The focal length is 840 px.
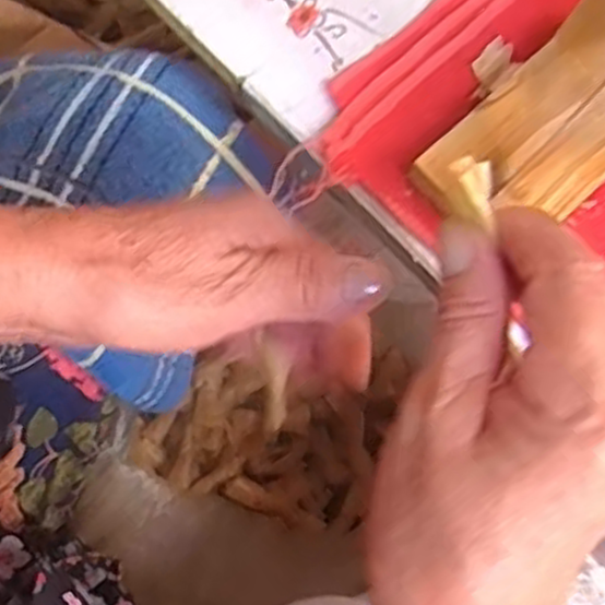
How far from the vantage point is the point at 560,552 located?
0.21m

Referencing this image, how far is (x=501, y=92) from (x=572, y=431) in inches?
8.32

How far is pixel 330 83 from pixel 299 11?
0.134ft

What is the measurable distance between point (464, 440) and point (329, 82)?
0.733ft

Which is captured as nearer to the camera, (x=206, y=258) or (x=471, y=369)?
(x=471, y=369)

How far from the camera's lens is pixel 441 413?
221 mm

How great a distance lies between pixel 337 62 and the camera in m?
0.40

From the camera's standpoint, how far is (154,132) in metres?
0.39

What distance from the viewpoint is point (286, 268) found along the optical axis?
0.910 feet

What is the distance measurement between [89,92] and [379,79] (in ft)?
0.44

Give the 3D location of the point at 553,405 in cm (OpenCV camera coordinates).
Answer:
(6.1, 2.6, 20.8)

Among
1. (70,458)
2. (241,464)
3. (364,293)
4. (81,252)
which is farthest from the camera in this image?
(241,464)

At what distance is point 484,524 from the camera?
0.21 m

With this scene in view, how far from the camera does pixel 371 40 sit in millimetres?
403

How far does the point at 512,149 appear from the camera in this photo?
1.204 feet

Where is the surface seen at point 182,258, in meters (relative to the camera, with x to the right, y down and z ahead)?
(-0.038, -0.014, 0.262)

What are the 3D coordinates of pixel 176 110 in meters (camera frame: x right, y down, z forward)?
(-0.060, -0.090, 0.401)

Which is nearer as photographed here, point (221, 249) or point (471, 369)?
point (471, 369)

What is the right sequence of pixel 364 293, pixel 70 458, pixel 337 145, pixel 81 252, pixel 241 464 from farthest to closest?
1. pixel 241 464
2. pixel 70 458
3. pixel 337 145
4. pixel 364 293
5. pixel 81 252

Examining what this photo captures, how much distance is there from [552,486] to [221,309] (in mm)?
115

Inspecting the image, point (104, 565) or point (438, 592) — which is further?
point (104, 565)

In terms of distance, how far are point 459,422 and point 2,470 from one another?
0.27 metres

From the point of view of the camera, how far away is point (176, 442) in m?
0.57
